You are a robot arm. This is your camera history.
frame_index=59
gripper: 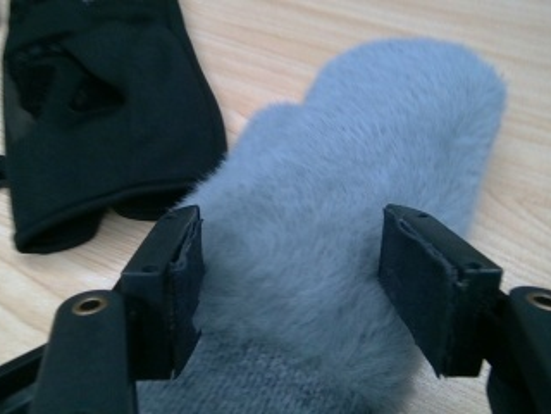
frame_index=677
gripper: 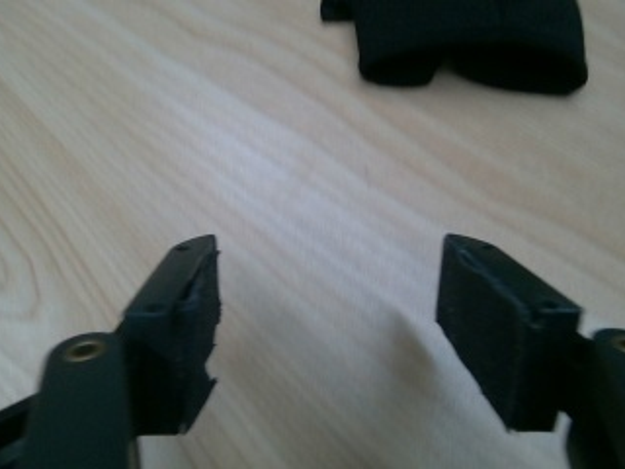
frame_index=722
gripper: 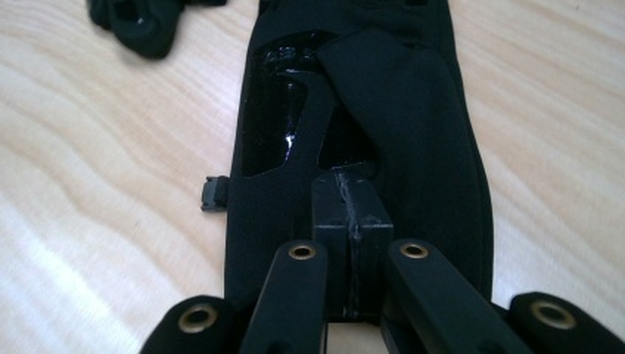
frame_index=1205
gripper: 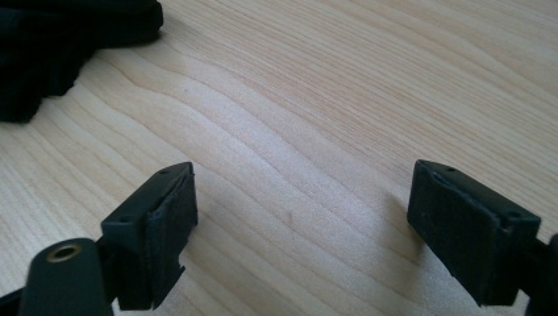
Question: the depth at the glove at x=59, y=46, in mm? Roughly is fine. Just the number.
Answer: 131

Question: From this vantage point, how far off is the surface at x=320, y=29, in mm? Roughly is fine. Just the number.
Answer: 155

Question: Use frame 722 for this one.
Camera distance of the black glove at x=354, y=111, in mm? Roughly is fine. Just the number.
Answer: 119

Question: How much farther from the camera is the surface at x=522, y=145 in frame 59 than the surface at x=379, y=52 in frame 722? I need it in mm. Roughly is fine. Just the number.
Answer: 42

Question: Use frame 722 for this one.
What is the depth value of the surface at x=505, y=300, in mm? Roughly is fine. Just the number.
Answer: 101

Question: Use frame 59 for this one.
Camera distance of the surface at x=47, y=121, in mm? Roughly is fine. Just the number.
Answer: 152

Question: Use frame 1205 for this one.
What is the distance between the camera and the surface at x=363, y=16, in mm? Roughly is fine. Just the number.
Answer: 161

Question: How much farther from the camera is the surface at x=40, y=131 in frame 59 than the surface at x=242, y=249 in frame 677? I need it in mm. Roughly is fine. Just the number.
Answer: 22

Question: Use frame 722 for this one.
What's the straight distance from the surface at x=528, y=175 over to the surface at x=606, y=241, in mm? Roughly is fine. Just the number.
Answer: 35

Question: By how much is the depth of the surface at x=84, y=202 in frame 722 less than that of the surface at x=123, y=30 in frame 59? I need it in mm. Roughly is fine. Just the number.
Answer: 59

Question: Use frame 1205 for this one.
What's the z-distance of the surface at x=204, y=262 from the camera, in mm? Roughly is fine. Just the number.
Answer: 96

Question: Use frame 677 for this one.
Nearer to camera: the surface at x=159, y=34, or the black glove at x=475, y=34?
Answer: black glove at x=475, y=34

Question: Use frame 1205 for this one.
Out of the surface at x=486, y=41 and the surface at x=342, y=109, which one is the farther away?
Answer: surface at x=486, y=41

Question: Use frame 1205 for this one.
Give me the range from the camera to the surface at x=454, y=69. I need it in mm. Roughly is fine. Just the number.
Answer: 142

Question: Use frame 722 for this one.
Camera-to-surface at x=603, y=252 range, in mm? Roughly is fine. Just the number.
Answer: 118

